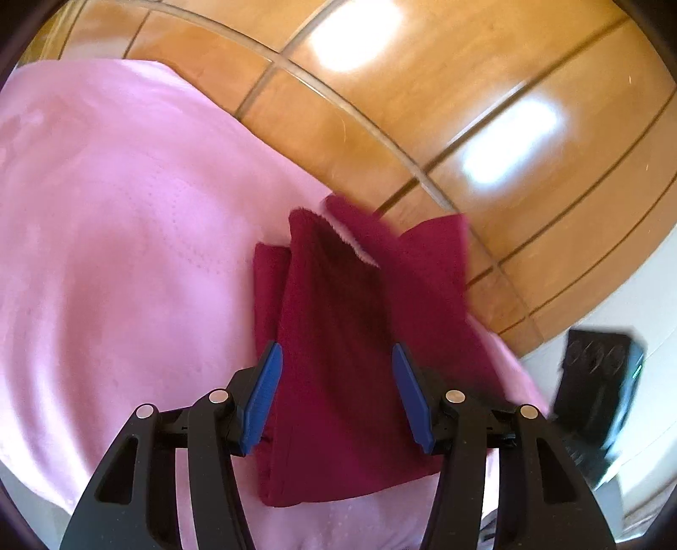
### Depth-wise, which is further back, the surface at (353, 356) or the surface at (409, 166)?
The surface at (409, 166)

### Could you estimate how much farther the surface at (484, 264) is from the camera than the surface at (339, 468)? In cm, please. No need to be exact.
55 cm

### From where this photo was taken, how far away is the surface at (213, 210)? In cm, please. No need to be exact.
22 cm

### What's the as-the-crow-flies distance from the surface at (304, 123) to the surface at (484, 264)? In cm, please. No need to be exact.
62 cm

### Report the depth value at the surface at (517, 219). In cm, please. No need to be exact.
59 cm

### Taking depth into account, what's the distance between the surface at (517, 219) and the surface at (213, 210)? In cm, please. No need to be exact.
72 cm

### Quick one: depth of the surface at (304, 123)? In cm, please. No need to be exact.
44 cm

